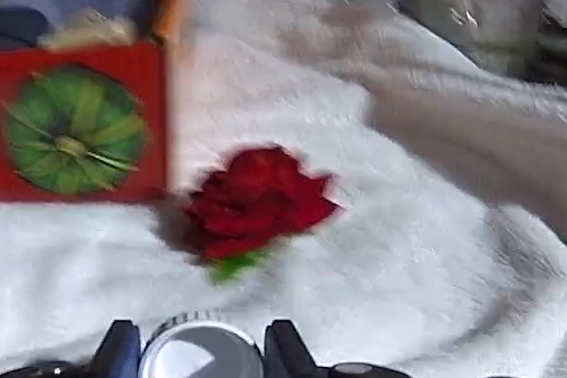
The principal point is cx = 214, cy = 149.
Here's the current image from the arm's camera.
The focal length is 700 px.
x, y, z in cm of the red fabric rose relative to the camera (x right, y down, z forward)?
Answer:
(1.8, 1.0, 23.8)
